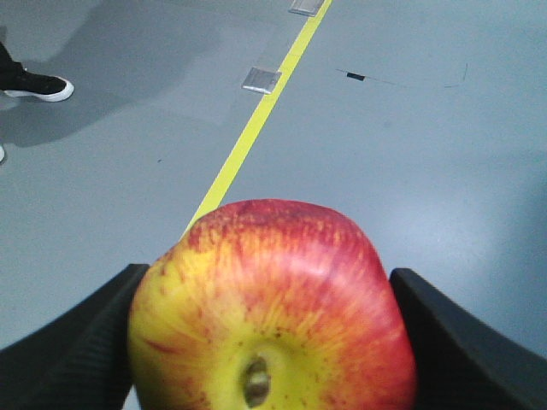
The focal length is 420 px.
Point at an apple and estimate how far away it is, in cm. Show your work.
Position in the image: (268, 311)
Opposite edges: (132, 304), (397, 304)
Span in pixels = 397 - 132 = 265 px
Actual span: about 6.5 cm
Depth = focal length * actual span / span in pixels = 420 * 6.5 / 265 = 10.3 cm
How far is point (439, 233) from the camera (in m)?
1.20
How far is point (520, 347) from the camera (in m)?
0.09
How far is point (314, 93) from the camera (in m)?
1.53
